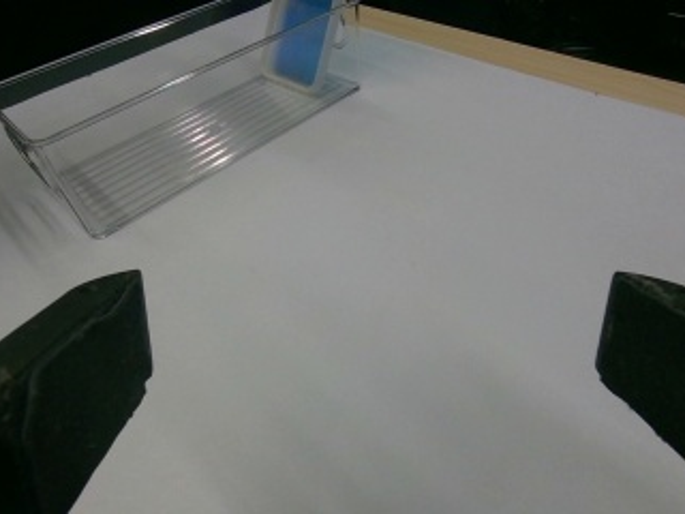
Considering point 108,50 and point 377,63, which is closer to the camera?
point 108,50

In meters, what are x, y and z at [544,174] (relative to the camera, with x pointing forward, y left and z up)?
(0.305, -0.131, 0.054)

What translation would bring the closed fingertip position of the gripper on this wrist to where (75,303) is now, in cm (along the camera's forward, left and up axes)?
(-3.8, 4.9, -0.1)

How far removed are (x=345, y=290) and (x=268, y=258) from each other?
5.2 cm

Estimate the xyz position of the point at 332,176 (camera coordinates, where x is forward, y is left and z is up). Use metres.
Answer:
(0.318, 0.007, 0.055)

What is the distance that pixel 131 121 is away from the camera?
390 mm

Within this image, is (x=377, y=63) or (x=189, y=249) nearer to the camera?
(x=189, y=249)

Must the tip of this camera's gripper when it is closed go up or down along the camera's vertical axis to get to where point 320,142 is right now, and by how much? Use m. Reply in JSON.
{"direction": "up", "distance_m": 0.092}

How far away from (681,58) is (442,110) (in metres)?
1.698

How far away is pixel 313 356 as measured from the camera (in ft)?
0.732

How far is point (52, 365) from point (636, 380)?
0.093 metres

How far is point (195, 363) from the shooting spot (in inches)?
8.84

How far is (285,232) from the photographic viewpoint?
28.4 centimetres

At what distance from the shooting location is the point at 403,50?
0.448 metres

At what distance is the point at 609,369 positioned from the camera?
0.088m

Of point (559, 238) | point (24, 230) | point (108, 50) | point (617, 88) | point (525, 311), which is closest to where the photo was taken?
point (525, 311)

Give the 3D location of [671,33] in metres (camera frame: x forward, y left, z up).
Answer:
(1.473, -1.029, 0.702)

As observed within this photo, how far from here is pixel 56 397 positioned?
0.200ft

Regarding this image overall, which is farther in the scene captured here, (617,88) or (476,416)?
(617,88)

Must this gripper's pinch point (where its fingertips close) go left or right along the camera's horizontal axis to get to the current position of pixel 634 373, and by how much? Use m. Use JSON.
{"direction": "right", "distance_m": 0.045}

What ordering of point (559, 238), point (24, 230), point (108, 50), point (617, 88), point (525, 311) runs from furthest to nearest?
point (617, 88)
point (108, 50)
point (24, 230)
point (559, 238)
point (525, 311)

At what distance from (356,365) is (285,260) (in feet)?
0.261

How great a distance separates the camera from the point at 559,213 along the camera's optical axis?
0.279 m

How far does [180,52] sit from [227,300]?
0.966 ft

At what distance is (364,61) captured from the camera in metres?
0.438

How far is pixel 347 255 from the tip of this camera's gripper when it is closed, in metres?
0.155

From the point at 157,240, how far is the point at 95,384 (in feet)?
0.763
